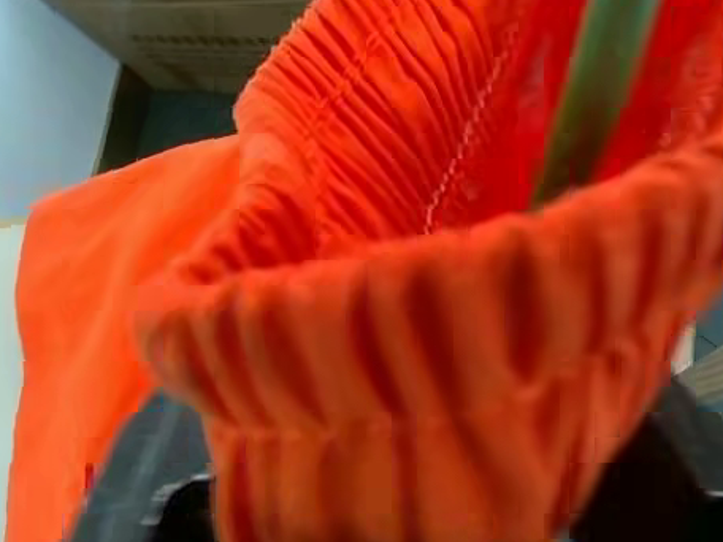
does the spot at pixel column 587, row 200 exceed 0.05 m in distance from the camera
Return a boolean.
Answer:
true
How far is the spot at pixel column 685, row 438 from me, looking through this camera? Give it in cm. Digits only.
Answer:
7.2
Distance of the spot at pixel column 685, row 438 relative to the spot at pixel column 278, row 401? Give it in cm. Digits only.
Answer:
4.7
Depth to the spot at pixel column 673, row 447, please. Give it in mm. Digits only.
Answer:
71
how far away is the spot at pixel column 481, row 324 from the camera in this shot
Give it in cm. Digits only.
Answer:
6.1
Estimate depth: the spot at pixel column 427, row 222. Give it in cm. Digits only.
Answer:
10.4
